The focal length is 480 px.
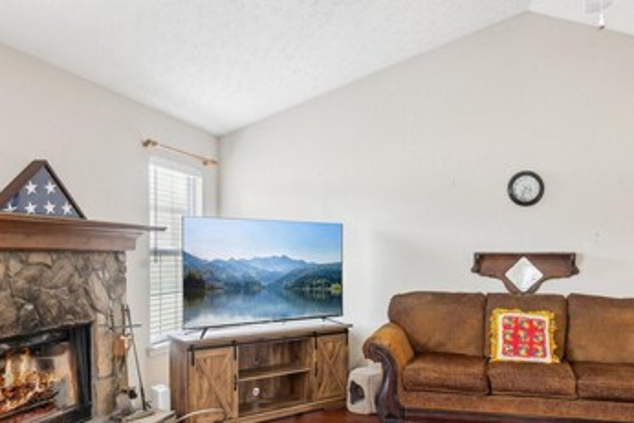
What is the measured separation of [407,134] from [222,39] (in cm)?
181

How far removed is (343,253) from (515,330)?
65.9 inches

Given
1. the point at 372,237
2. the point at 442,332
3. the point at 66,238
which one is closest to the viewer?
the point at 66,238

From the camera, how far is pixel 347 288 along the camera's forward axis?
441 cm

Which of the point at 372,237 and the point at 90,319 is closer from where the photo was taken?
the point at 90,319

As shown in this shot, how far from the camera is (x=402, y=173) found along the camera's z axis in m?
4.29

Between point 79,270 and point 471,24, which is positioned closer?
point 79,270

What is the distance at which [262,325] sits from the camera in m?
3.89

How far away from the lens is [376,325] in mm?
4260

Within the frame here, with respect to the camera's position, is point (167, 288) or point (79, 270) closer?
point (79, 270)

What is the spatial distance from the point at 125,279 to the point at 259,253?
948 millimetres

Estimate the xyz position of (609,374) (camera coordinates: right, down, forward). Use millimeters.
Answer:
(1949, 1084, 2866)

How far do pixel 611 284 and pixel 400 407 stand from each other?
2.04m

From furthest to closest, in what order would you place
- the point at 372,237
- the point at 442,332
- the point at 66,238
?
1. the point at 372,237
2. the point at 442,332
3. the point at 66,238

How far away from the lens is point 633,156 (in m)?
3.66

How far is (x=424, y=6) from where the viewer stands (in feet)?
11.7

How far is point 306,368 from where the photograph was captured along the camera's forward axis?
3.76 m

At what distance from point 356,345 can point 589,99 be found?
293 centimetres

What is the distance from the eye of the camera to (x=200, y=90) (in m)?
3.84

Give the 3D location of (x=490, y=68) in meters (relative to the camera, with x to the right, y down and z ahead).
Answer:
(1.53, -1.23, 4.13)

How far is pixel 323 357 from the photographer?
12.5ft

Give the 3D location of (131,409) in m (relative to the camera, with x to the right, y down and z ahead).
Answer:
(-1.18, 1.29, 3.10)

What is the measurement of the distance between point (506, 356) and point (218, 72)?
2.95 meters
